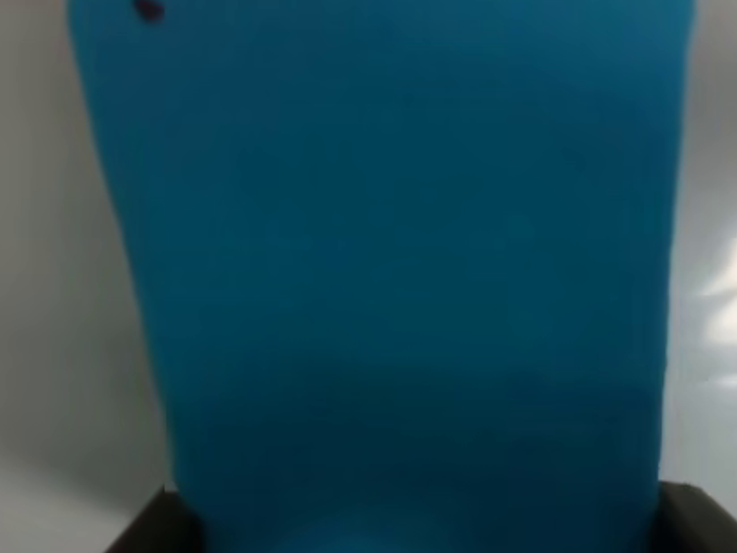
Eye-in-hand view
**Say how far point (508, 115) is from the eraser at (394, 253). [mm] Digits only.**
17

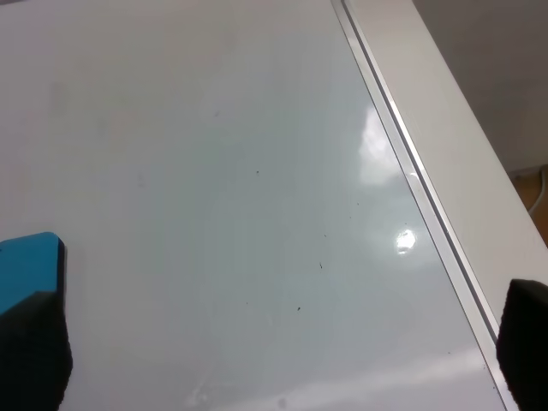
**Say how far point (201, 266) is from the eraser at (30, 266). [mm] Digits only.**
128

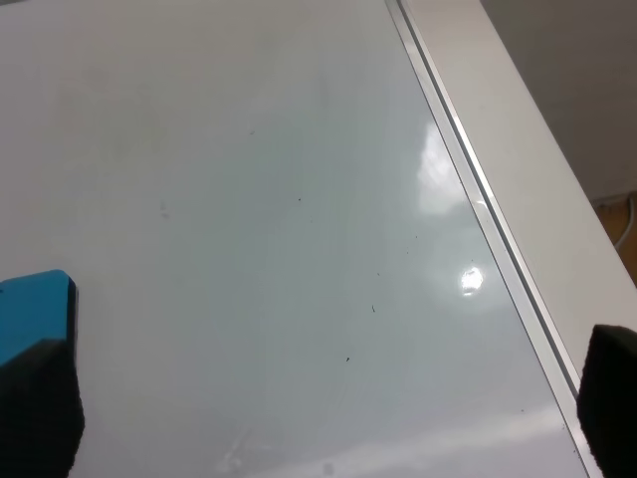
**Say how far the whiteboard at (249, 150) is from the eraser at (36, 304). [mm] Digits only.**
185

